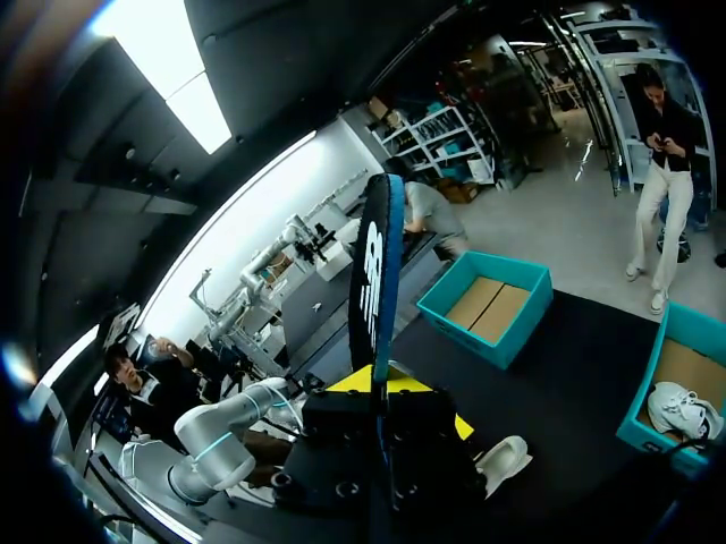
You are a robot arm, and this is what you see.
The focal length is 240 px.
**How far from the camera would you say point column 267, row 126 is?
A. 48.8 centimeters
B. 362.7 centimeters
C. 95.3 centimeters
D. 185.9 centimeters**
B.

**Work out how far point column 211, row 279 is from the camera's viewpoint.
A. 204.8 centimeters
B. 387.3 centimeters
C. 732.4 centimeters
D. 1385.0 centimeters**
B.

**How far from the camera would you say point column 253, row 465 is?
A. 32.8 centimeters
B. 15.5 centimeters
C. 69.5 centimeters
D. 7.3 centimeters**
A.

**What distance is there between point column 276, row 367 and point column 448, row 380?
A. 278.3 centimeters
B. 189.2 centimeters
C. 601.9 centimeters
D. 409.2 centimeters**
B.

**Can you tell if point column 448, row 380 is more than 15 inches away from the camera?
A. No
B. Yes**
B.

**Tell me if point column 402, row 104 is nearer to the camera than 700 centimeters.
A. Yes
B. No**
A.

